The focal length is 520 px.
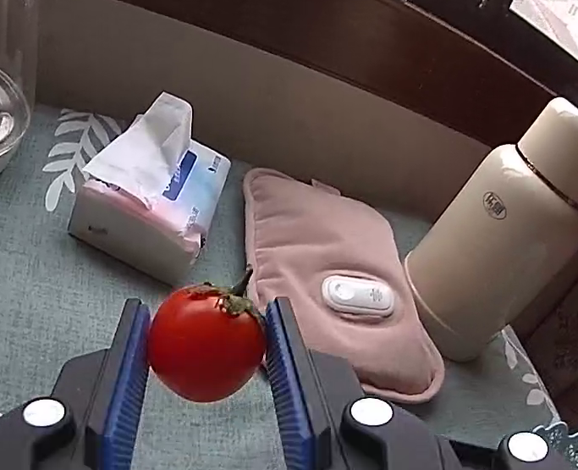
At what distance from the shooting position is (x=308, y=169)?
2.145ft

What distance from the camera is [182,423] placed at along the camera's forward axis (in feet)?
0.953

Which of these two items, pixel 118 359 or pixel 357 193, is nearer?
pixel 118 359

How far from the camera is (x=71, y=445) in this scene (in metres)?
0.072

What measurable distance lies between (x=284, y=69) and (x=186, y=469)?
431 mm

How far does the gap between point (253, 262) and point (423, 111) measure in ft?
1.159

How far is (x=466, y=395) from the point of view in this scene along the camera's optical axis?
0.444 metres

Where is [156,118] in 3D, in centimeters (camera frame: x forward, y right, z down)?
(41.1, -10.8, -9.6)

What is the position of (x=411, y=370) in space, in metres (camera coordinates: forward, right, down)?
(0.387, 0.096, 0.105)

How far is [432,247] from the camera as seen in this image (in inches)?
18.83

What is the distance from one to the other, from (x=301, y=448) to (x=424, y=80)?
0.604 meters

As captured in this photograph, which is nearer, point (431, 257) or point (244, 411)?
point (244, 411)

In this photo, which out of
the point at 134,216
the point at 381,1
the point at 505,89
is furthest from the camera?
the point at 505,89

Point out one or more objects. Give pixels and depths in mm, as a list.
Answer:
- red tomato (206, 342): 111 mm
- cream flask (509, 223): 415 mm
- tissue pack (150, 194): 352 mm

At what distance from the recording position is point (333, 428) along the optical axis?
0.082 metres

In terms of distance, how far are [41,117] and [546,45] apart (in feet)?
2.497

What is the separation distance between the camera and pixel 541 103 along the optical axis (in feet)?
2.243

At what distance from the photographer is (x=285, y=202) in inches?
18.60
